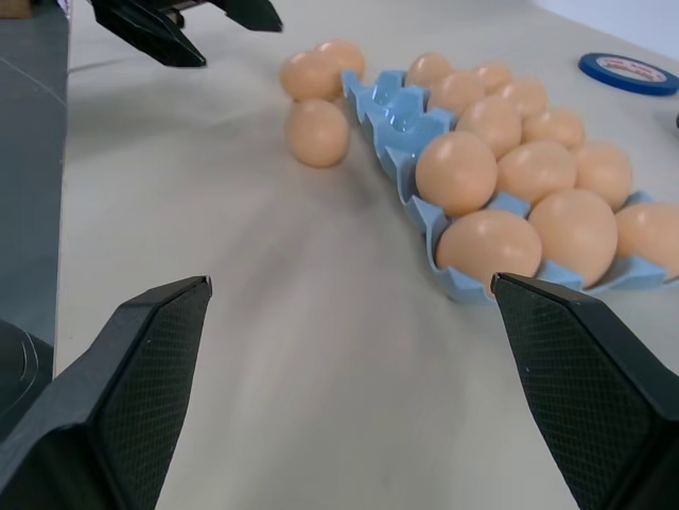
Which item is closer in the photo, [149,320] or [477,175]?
[149,320]

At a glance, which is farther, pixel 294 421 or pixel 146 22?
pixel 146 22

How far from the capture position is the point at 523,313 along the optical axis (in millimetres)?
90

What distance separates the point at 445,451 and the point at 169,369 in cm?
11.1

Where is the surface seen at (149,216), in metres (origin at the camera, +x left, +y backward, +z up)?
(0.103, -0.233, 0.020)

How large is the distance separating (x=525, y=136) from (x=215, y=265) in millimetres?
210

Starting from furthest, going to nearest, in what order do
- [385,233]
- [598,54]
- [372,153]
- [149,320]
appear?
[598,54] → [372,153] → [385,233] → [149,320]

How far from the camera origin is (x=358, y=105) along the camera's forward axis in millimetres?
300

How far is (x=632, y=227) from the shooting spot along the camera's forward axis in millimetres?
207

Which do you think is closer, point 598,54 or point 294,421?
point 294,421

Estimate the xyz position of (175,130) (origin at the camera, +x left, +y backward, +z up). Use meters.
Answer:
(0.115, -0.304, 0.088)

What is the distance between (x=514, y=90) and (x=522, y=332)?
27.6 centimetres

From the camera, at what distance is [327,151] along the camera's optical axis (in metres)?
0.270

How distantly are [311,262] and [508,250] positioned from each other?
0.308 ft

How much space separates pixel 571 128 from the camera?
0.266 m

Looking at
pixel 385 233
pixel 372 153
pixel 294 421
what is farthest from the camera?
pixel 372 153

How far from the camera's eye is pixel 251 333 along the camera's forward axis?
7.08 inches

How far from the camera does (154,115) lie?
1.039ft

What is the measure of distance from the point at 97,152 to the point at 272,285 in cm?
16.6

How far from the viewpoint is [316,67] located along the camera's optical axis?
338 mm

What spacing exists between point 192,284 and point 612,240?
0.191m

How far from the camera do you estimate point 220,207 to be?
0.798 feet

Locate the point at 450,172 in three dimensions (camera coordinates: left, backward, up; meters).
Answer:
(-0.058, -0.210, 0.040)
